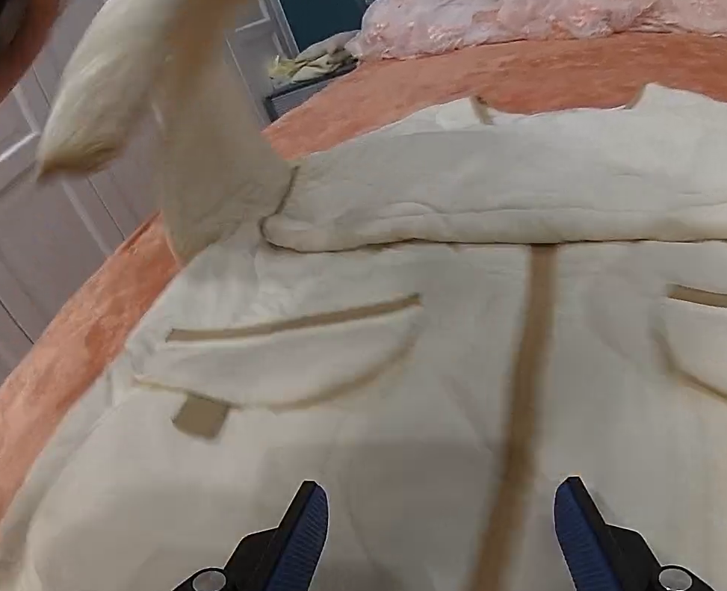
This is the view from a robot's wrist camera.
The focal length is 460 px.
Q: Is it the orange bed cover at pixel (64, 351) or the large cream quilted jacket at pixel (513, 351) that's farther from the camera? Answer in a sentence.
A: From the camera's viewpoint, the farther of the orange bed cover at pixel (64, 351) and the large cream quilted jacket at pixel (513, 351) is the orange bed cover.
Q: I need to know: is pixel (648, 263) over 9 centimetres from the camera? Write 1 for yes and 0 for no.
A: 1
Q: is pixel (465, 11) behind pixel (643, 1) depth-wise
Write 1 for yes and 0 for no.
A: 1
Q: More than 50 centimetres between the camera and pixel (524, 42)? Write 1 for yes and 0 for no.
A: 1
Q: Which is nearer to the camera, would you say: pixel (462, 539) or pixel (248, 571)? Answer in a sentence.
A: Measured from the camera, the closer of pixel (462, 539) and pixel (248, 571) is pixel (248, 571).
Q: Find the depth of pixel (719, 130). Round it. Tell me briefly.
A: Pixel (719, 130) has a depth from the camera of 26 centimetres.
